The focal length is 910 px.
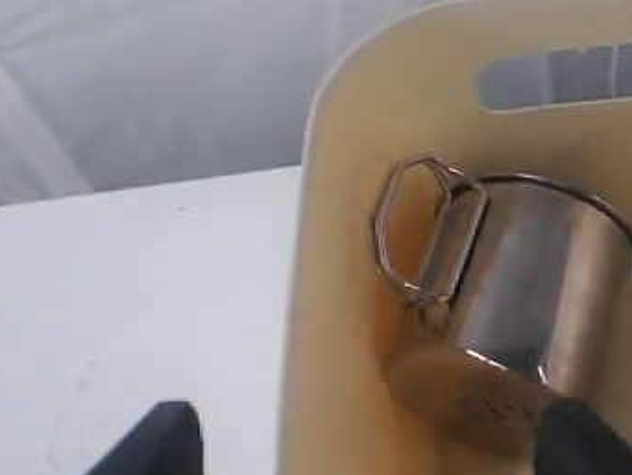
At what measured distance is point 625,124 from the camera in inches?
13.07

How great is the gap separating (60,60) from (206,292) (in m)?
0.15

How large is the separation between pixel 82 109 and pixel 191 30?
9.0 centimetres

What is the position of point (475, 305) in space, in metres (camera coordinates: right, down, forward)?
(0.055, 0.024, 0.311)

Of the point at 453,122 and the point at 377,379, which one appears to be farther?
the point at 453,122

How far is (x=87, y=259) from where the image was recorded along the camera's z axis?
0.46 m

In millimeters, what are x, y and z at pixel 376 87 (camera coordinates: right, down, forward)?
(20, -50, 304)

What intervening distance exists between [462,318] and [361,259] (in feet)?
0.13

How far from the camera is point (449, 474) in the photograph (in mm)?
351

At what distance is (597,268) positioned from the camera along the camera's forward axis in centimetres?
31.3

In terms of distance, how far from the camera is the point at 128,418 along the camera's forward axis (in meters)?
0.41

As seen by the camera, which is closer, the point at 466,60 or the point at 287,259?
the point at 466,60

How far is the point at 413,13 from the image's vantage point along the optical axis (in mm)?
294

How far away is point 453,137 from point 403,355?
3.35 inches

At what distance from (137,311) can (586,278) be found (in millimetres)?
222

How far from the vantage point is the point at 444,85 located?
32.0 cm

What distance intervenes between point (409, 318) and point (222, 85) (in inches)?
8.83

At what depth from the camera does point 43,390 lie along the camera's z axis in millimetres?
423

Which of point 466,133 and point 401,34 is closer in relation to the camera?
point 401,34

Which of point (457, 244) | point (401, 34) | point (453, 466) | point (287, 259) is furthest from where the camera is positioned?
point (287, 259)

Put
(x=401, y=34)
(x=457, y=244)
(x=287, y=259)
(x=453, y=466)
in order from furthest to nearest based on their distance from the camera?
(x=287, y=259) → (x=453, y=466) → (x=457, y=244) → (x=401, y=34)

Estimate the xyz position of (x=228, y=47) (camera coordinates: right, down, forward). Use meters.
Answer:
(-0.046, -0.100, 0.478)

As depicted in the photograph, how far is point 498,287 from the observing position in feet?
1.02
